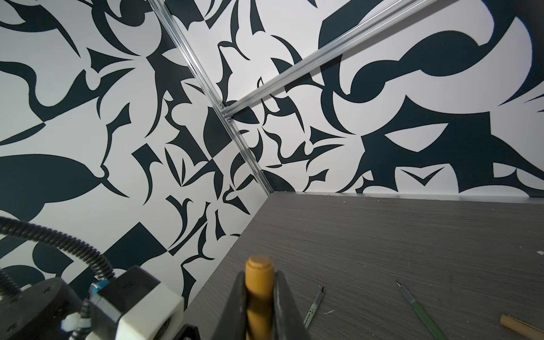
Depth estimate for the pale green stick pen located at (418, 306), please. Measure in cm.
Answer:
Roughly 32.8 cm from the viewpoint.
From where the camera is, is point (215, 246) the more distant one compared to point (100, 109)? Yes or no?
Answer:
Yes.
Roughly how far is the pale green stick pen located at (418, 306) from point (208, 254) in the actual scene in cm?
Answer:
Around 64.8 cm, point to point.
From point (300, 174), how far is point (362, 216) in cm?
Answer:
Roughly 28.6 cm in a straight line.
